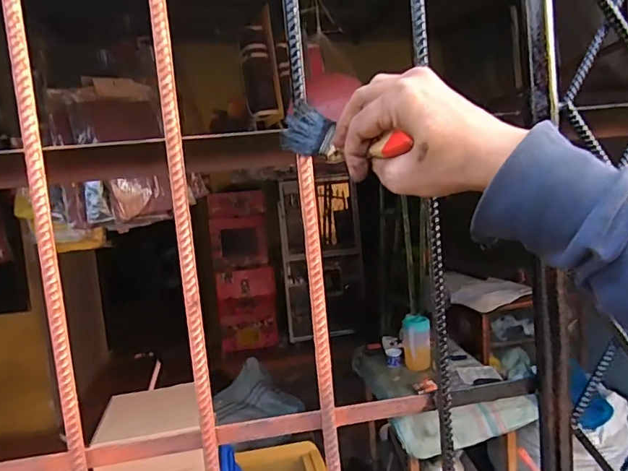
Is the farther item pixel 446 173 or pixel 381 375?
pixel 381 375

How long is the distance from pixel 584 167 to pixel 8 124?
2.357 meters

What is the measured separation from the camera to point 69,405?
0.424m

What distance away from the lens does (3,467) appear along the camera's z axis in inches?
17.62

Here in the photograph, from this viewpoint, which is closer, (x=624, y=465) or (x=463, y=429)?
(x=463, y=429)

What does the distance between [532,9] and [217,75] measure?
217.6 centimetres

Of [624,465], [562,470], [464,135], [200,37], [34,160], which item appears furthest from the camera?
[200,37]

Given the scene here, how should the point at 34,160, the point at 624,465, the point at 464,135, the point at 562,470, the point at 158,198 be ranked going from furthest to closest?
1. the point at 624,465
2. the point at 158,198
3. the point at 562,470
4. the point at 34,160
5. the point at 464,135

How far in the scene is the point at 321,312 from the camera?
1.491ft

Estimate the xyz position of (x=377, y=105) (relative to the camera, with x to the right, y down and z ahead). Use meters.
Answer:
(0.042, -0.086, 0.312)

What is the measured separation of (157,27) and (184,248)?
197 millimetres

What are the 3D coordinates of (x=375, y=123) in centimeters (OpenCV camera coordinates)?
(4.1, -7.5, 31.7)

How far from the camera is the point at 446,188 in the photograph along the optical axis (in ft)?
1.010

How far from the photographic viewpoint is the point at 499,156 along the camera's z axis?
0.945ft

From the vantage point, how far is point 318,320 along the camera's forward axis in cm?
45.8

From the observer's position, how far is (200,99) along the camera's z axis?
8.007 feet

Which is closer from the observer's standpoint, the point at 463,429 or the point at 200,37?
the point at 463,429

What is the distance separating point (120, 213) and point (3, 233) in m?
1.085

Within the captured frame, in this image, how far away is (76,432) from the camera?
0.432 metres

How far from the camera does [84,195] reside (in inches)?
36.70

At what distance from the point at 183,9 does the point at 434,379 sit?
205.7 centimetres

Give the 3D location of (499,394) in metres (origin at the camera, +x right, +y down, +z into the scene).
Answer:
(0.205, 0.175, 0.523)

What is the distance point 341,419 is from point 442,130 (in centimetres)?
31.7
